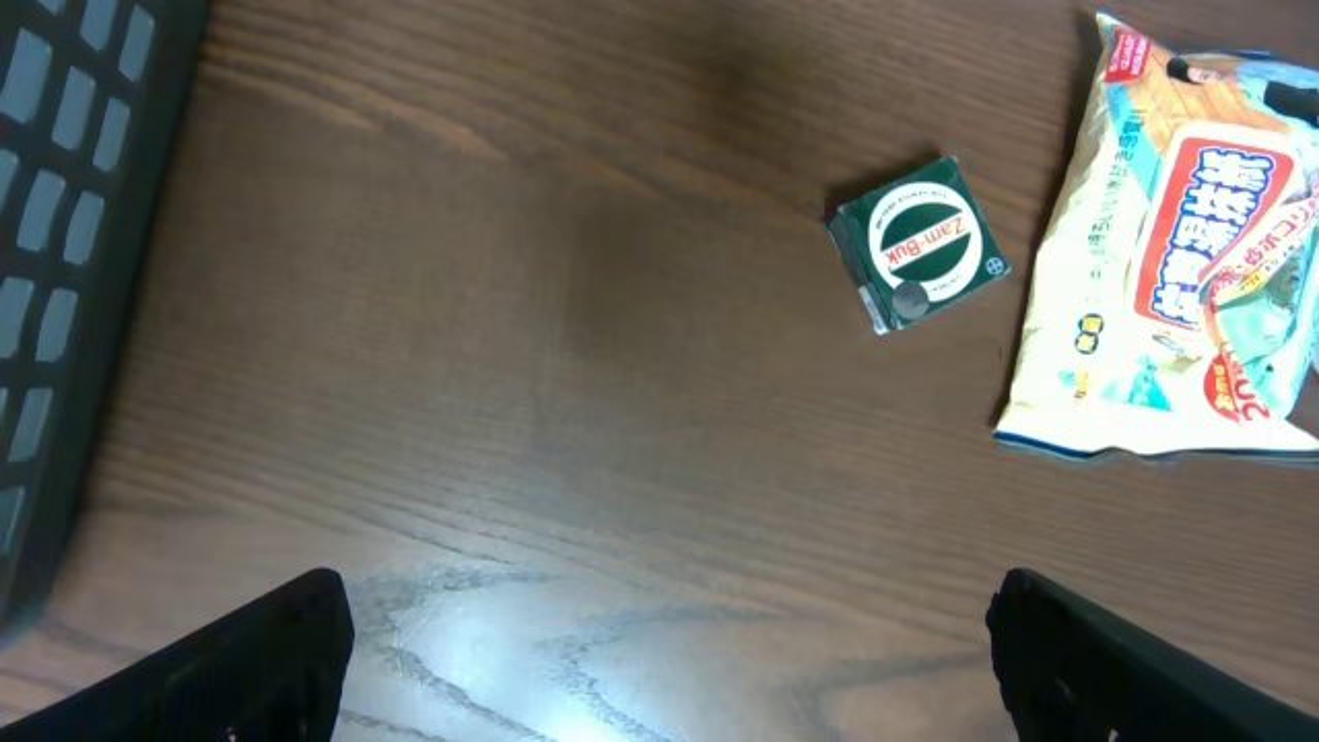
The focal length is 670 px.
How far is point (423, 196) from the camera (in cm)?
30.5
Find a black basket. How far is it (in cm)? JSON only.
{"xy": [97, 54], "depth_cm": 22.9}
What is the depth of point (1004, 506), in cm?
32.6
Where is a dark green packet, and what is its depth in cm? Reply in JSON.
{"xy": [914, 238], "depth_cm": 30.2}
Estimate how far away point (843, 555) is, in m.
0.316
